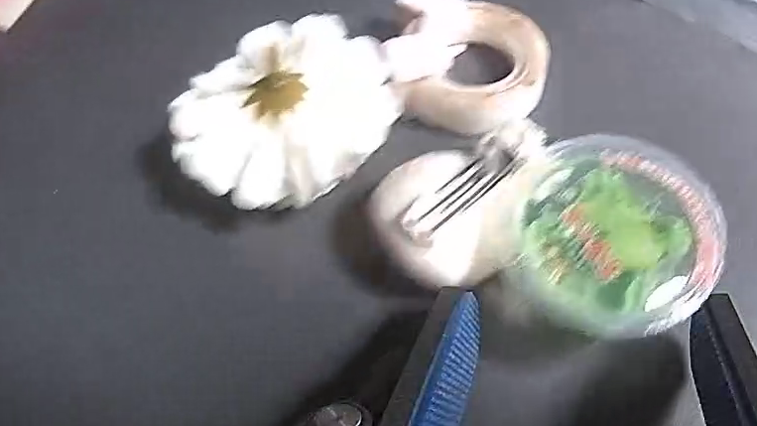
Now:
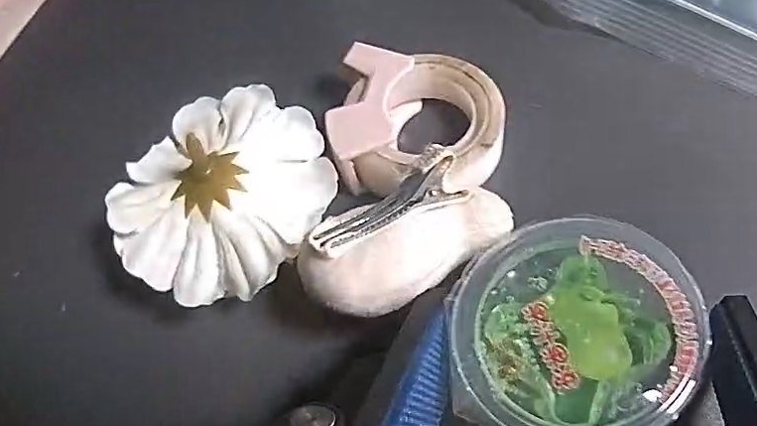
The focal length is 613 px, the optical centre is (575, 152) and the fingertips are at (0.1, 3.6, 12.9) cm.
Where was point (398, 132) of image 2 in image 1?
[447, 67]
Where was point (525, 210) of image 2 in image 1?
[563, 131]
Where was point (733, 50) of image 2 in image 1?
[747, 14]
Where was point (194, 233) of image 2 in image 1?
[259, 140]
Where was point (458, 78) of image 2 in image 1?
[503, 25]
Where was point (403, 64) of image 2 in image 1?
[455, 6]
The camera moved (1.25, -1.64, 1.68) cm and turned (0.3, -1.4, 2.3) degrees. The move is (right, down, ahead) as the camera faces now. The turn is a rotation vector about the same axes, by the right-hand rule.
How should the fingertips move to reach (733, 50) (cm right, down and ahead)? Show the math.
Match in image 1: (747, 14)
Lens distortion: small
Without the rotation = (747, 14) rotated by (-0.3, 1.4, -2.3) degrees = (757, 9)
Shift in y = 9 - 50 = -41 px
Pixels from centre = 9 - 152 = -143 px
Depth = (focal length * move down - pixels from centre * move ahead) / shift = (613 * (-1.64) - (-143) * 1.68) / (-41) = (-1005.32 - (-240.24)) / (-41) = -765.08 / (-41) = 18.7 cm
Right of the camera: about 5.0 cm
Down from the camera: about -3.2 cm
Offset = (right, down, depth) - fingertips = (5.0, -3.2, 18.7) - (0.1, 3.6, 12.9) = (4.9, -6.8, 5.8) cm
Is that point where the fingertips would close? no
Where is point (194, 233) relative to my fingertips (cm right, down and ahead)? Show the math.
Match in image 1: (259, 140)
Lens distortion: too large to triangulate
Depth: about 11.2 cm
Right of the camera: about -8.2 cm
Down from the camera: about 1.7 cm
Offset = (right, down, depth) - fingertips = (-8.2, 1.7, 11.2) - (0.1, 3.6, 12.9) = (-8.3, -1.9, -1.7) cm
Is that point where the fingertips would close? no
